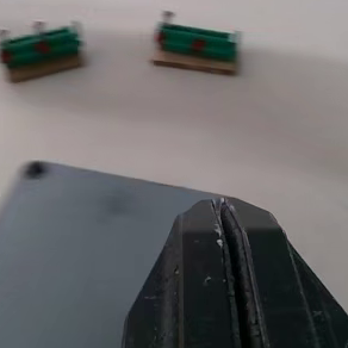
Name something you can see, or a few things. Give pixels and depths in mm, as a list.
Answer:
- lid (53,298): 123 mm

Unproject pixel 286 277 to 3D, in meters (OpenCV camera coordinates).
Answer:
(0.016, 0.015, 0.067)

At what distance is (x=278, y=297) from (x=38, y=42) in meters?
0.24

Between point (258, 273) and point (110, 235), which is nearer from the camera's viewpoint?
point (258, 273)

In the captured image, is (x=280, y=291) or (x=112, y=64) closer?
(x=280, y=291)

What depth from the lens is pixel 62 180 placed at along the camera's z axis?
14.9cm

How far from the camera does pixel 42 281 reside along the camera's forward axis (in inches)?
4.96

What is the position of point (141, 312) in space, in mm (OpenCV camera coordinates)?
(-5, 19, 65)

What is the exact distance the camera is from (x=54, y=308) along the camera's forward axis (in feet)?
0.40

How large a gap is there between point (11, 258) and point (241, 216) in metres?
0.08

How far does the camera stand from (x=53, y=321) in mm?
119

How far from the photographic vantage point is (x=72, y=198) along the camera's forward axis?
14.4cm

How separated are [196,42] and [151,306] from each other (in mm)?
225

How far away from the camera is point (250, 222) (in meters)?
0.08

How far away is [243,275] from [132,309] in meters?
0.02

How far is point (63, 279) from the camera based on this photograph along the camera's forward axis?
0.13 meters

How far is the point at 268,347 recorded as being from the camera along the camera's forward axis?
0.191 ft
